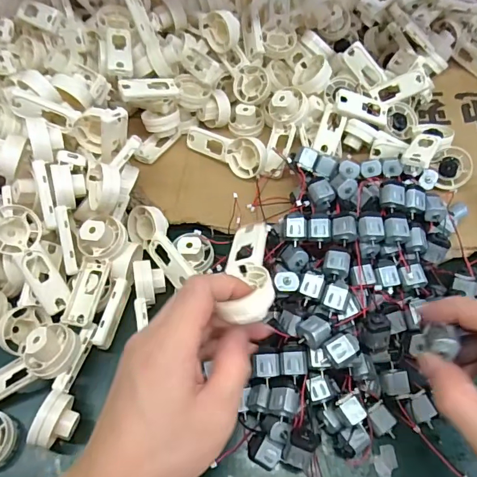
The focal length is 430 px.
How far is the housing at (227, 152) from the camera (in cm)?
44.0
